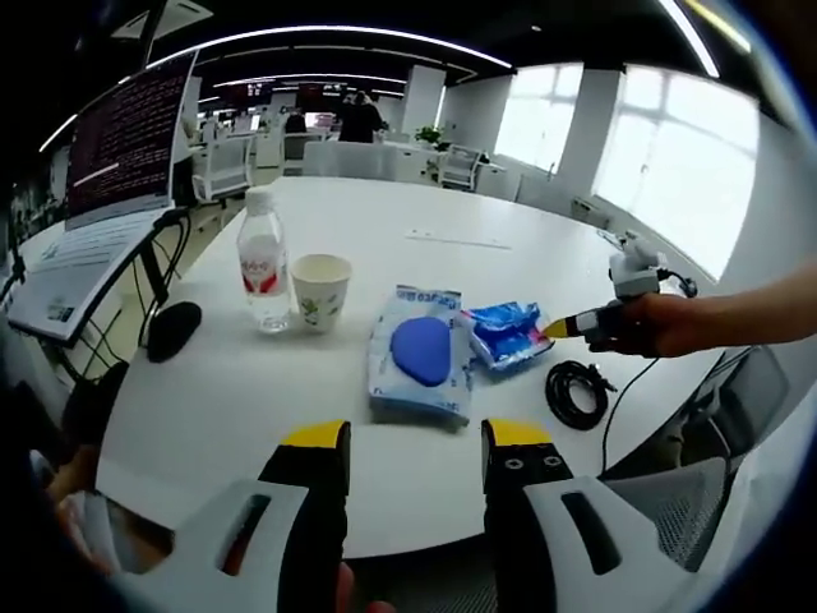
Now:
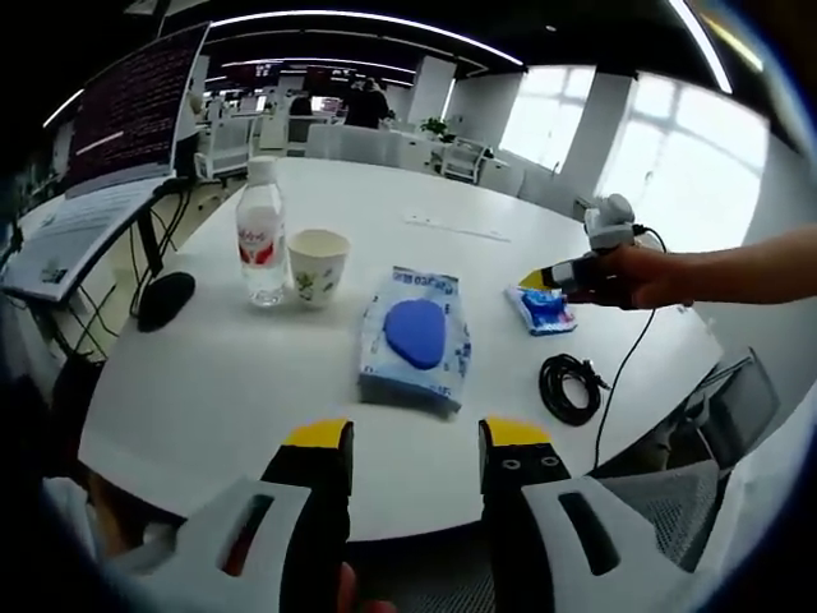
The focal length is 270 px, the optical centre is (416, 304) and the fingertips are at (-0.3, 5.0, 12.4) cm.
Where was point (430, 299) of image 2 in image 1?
[435, 315]
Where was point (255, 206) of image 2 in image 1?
[256, 235]
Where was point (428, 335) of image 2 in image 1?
[434, 352]
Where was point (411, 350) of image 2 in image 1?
[418, 368]
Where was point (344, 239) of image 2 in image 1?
[346, 263]
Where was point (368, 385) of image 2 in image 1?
[377, 407]
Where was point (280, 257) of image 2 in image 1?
[283, 285]
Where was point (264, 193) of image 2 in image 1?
[264, 222]
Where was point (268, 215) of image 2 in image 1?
[269, 243]
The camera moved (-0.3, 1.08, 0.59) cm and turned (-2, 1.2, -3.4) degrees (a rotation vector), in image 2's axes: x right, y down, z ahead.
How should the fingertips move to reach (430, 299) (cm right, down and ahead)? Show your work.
In image 1: (435, 315)
Lens distortion: small
Without the rotation = (435, 315) rotated by (2, -1.2, 3.4) degrees = (429, 307)
Shift in y = 307 - 299 = 8 px, too small to triangulate
Depth by eye ~ 37.4 cm
Right of the camera = (x - centre x) * depth / focal length = (430 - 416) * 37.4 / 270 = 1.9 cm
Down from the camera = (y - centre y) * depth / focal length = (299 - 304) * 37.4 / 270 = -0.7 cm
Offset = (right, down, depth) - fingertips = (1.9, -0.7, 37.4) - (-0.3, 5.0, 12.4) = (2.2, -5.7, 25.0) cm
If I closed now, would that point be between the fingertips? no
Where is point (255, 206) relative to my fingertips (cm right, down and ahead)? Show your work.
In image 1: (256, 235)
Lens distortion: too large to triangulate
Depth by eye ~ 22.0 cm
Right of the camera ~ -15.8 cm
Down from the camera ~ -9.7 cm
Offset = (right, down, depth) - fingertips = (-15.8, -9.7, 22.0) - (-0.3, 5.0, 12.4) = (-15.5, -14.7, 9.6) cm
If I closed now, would that point be between the fingertips? no
